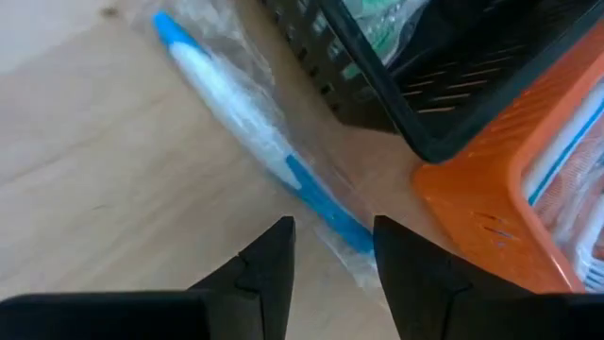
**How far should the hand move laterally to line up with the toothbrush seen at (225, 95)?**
38 millimeters to the left, more or less.

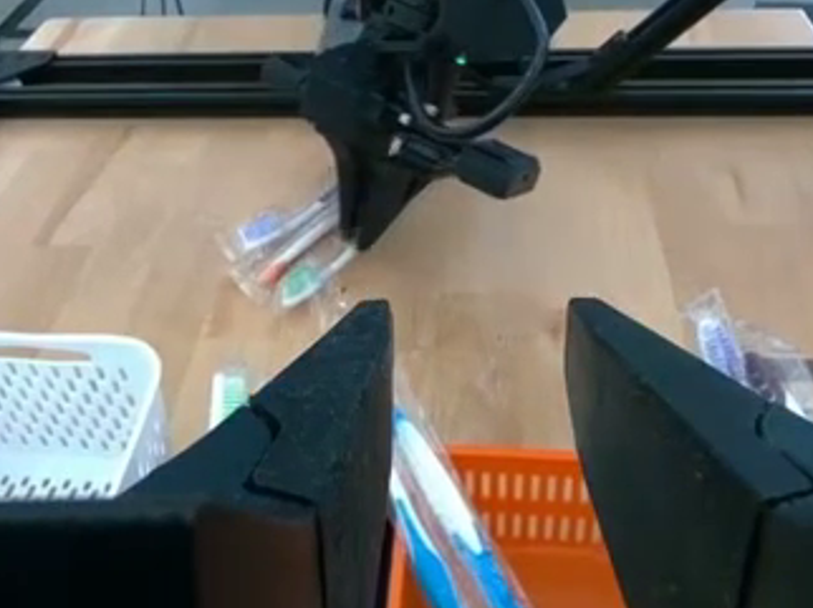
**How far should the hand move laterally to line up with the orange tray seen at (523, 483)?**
43 millimeters to the right, more or less.

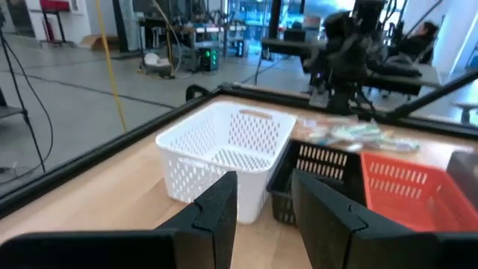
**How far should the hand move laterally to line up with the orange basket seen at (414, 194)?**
245 millimeters to the right, more or less.

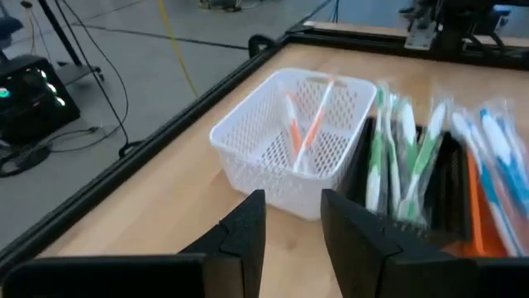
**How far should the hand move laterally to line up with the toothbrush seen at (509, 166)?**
227 millimeters to the right, more or less.

